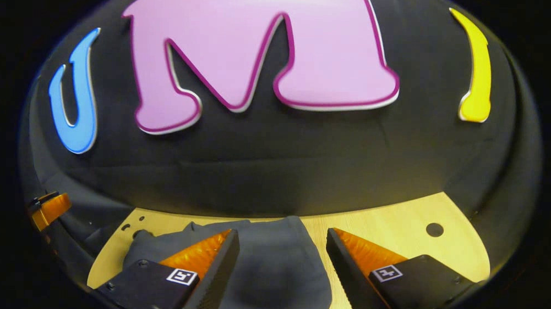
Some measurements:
The distance between the lens and pixel <153, 56> is 16.0 centimetres.
The black cloth wall seen at <279, 170> lies at roughly 30.9 centimetres from the camera.
Measured from the camera, pixel <365, 209> sits behind pixel <357, 110> by 18.3 centimetres.
From where the picture was taken, the wooden table seen at <405, 236> is about 28.1 centimetres away.
The picture puts pixel <306, 116> at a depth of 23.2 centimetres.
Straight-line distance, the black cloth wall seen at <279, 170> to the wooden table seen at <405, 236>: 34.4 centimetres.
For pixel <218, 173> versus pixel <239, 208>, closer to the camera is pixel <218, 173>.
Pixel <306, 116> and pixel <153, 56> are 23.9 centimetres apart.
